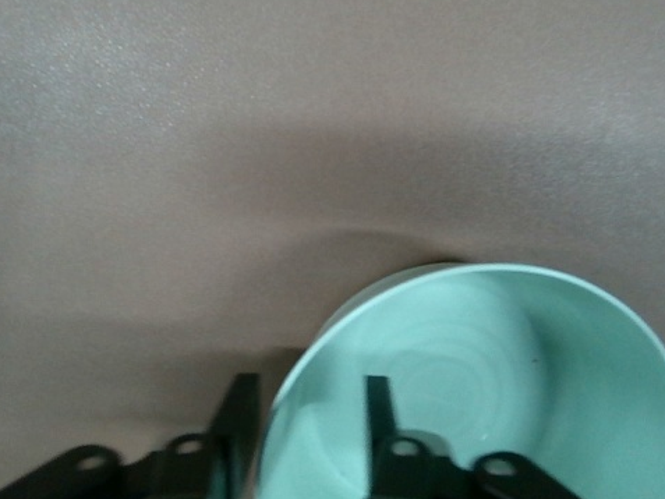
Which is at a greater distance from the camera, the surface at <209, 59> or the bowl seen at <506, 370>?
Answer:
the bowl seen at <506, 370>
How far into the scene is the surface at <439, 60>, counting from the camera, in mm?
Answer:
164 mm
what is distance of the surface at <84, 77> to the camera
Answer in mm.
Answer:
159 mm
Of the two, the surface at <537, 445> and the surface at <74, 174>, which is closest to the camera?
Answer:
the surface at <74, 174>
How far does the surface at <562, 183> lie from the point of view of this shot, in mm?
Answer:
175 mm
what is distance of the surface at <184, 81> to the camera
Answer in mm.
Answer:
161 mm
